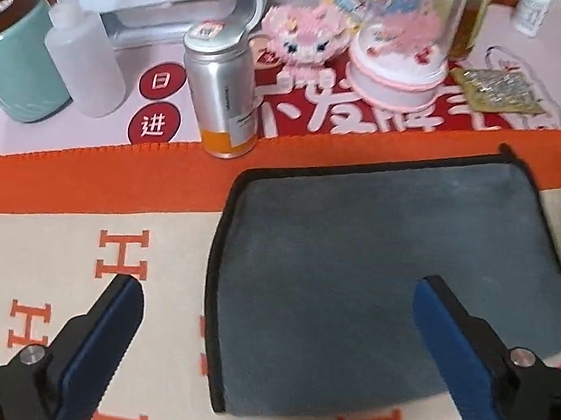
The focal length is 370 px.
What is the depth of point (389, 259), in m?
0.261
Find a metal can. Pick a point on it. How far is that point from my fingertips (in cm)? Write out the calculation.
Where the fingertips would meet: at (273, 276), depth ≈ 13.1 cm
Metal can: at (218, 60), depth ≈ 24.8 cm
Forward = object depth − fingertip depth = 24.8 − 13.1 = 11.7 cm
Right of the fingertips ≈ -3.9 cm
Down from the fingertips ≈ -12.0 cm
Straight-line distance = √(forward² + right² + down²) = √(11.7² + (-3.9)² + (-12.0)²) = 17.2 cm
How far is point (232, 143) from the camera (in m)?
0.313
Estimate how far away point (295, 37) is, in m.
0.333
